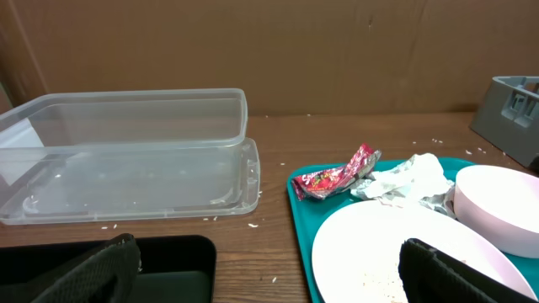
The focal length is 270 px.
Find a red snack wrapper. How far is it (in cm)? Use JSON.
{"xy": [337, 178], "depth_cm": 36.5}
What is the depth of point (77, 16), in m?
0.499
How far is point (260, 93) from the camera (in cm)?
59.4
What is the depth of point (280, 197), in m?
0.375
